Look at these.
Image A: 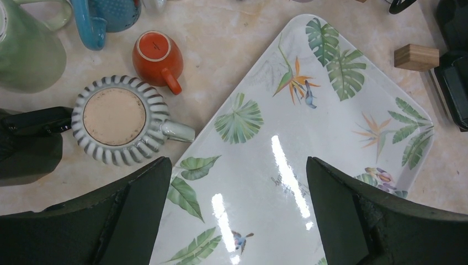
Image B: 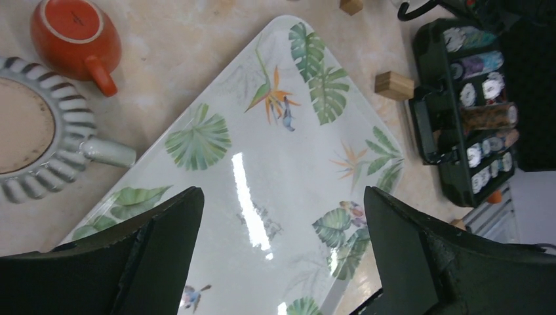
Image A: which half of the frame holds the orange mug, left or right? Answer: Left
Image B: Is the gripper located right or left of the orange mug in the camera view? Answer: Right
